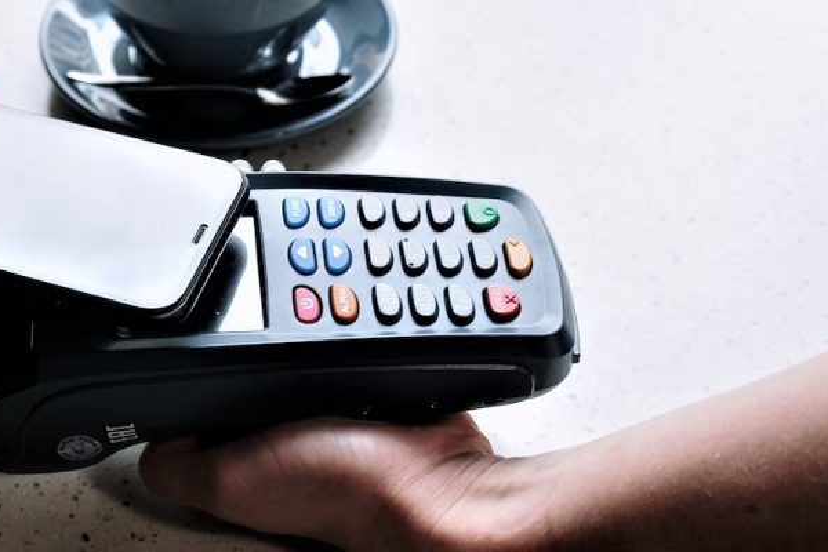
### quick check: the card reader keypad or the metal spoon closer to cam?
the card reader keypad

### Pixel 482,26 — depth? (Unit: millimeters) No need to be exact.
640 millimetres

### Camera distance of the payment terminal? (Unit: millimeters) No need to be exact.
461 millimetres

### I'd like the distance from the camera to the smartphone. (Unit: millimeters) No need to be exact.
473 millimetres

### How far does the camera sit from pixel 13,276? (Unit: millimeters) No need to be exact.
448 millimetres

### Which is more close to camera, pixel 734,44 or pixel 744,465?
pixel 744,465

